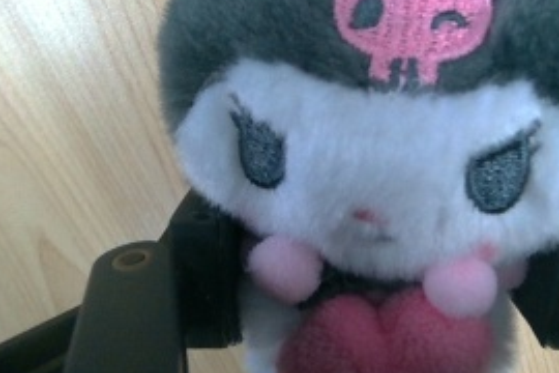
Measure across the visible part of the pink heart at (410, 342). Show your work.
Physical size ≈ 3.1 cm
Opposite edges: (286, 342), (491, 342)
Apparent size = 491 − 286 = 205 px
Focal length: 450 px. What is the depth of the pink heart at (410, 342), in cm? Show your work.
Distance = focal length × physical size / apparent size = 450 × 3.1 / 205 = 6.8 cm
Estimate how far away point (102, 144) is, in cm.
16.3
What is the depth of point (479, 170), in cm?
6.0
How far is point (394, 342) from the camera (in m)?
0.064
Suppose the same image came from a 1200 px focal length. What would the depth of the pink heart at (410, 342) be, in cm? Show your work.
Distance = focal length × physical size / apparent size = 1200 × 3.1 / 205 = 18.1 cm
